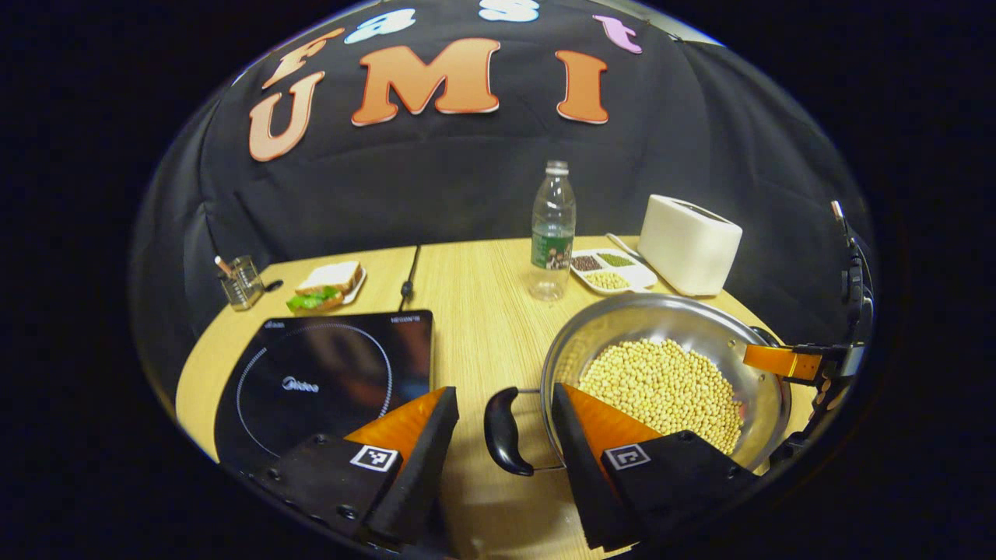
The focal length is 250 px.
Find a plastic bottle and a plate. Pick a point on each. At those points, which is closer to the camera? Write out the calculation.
Plastic bottle: at (552, 233), depth ≈ 32.9 cm
Plate: at (354, 292), depth ≈ 40.7 cm
Depths: 32.9 < 40.7
Answer: plastic bottle
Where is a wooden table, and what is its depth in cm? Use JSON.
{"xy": [482, 311], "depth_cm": 37.3}
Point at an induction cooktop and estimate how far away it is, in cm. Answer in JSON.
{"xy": [327, 381], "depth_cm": 18.6}
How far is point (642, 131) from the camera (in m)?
0.485
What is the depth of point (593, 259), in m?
0.469
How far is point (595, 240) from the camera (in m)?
0.605
